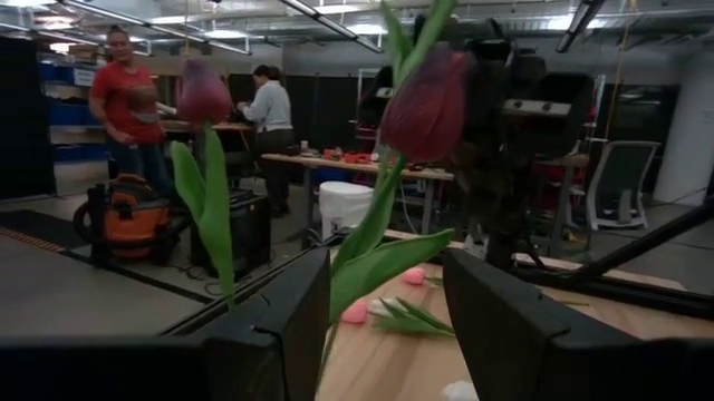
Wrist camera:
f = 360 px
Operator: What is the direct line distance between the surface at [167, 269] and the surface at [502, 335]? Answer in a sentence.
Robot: Between the surface at [167, 269] and the surface at [502, 335], the distance is 2.81 m.
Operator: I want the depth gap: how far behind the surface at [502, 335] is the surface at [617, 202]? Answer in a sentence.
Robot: Behind the surface at [502, 335], at a greater camera distance, sits the surface at [617, 202], by 2.79 m.
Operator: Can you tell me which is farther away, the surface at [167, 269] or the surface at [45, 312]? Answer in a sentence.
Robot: Given the surface at [167, 269] and the surface at [45, 312], the farther one from the lens is the surface at [167, 269].
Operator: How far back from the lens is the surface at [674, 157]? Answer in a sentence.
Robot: Relative to the camera, the surface at [674, 157] sits at a depth of 4.47 m.
